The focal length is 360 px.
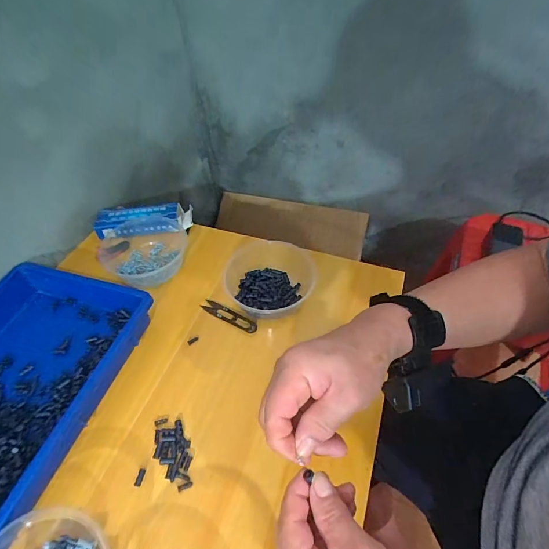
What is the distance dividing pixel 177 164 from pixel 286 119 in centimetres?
34.9

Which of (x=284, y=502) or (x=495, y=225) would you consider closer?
(x=284, y=502)

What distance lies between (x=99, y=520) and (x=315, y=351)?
1.089ft

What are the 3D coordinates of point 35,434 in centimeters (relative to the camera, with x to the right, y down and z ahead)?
(-29.6, 19.8, 43.7)

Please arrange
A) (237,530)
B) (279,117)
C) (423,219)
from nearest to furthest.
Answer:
1. (237,530)
2. (279,117)
3. (423,219)

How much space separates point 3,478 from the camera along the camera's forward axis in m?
0.399

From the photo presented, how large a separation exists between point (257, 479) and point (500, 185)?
2.729 ft

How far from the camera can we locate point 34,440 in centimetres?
43.1

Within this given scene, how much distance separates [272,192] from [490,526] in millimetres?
906

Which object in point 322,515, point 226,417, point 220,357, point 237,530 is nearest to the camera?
point 322,515

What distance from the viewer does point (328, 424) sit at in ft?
0.867

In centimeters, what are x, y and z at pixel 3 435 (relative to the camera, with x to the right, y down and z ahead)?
(-33.5, 19.9, 43.6)

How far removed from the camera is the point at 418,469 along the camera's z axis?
45.9 cm

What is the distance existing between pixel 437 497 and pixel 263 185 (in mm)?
859

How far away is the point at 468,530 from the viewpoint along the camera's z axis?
1.391 ft

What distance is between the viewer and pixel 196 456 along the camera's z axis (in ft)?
1.408

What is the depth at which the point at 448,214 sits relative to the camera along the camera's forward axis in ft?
3.077

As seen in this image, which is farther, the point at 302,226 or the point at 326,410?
the point at 302,226

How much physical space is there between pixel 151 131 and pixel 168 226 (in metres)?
0.394

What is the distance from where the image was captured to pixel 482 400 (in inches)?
17.79

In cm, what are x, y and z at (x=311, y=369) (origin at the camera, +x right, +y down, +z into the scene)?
(2.8, 7.1, 26.4)

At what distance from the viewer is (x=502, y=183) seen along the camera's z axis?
0.842 metres

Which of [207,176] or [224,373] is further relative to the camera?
[207,176]
